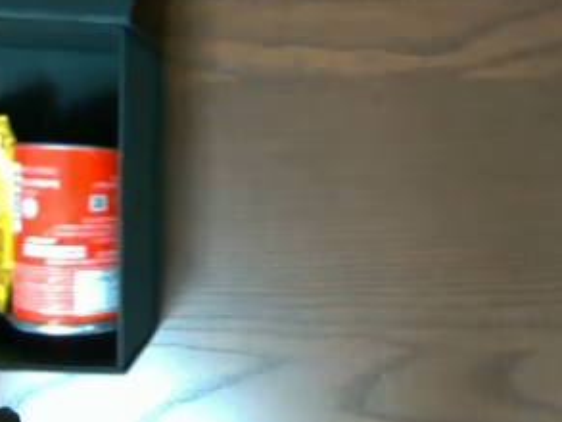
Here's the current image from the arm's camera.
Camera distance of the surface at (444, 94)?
In this image, the depth of the surface at (444, 94) is roughly 39.2 centimetres.

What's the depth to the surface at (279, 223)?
Measured from the camera, the surface at (279, 223) is 40.3 centimetres away.

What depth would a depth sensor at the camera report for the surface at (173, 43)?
Looking through the camera, the surface at (173, 43) is about 39.3 centimetres away.

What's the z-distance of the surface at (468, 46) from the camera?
Seen from the camera, the surface at (468, 46) lies at a depth of 38.8 centimetres.

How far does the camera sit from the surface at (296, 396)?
The estimated depth of the surface at (296, 396) from the camera is 41.4 centimetres.

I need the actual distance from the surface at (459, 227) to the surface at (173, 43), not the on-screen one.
distance from the surface at (459, 227) to the surface at (173, 43) is roughly 21.6 centimetres

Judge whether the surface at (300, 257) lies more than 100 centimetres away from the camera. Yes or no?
No.

